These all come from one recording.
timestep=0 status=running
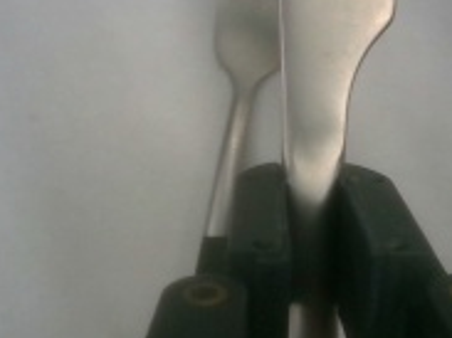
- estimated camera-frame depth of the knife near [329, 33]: 8.8 cm
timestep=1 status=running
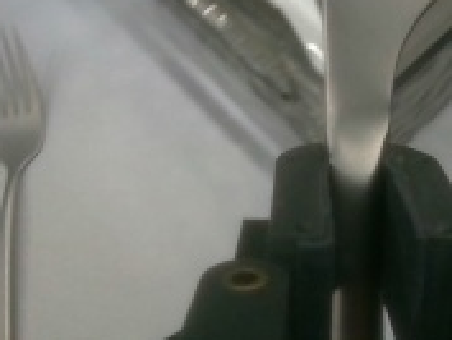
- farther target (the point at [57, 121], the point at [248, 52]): the point at [57, 121]
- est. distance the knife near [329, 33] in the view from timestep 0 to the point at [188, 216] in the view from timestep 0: 7.7 cm
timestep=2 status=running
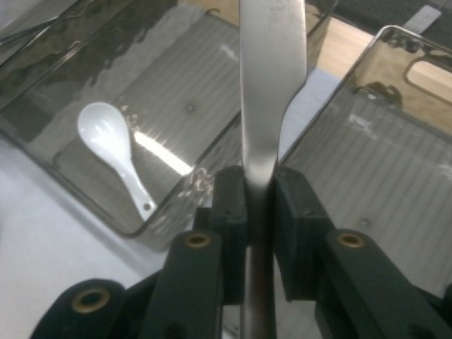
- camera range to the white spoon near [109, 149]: 28.5 cm
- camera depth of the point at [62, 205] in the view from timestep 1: 25.6 cm
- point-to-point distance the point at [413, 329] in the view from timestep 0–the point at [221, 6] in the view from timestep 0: 11.7 cm
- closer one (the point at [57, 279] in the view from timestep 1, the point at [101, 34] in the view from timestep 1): the point at [57, 279] in the view from timestep 1
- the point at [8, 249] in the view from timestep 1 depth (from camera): 25.2 cm
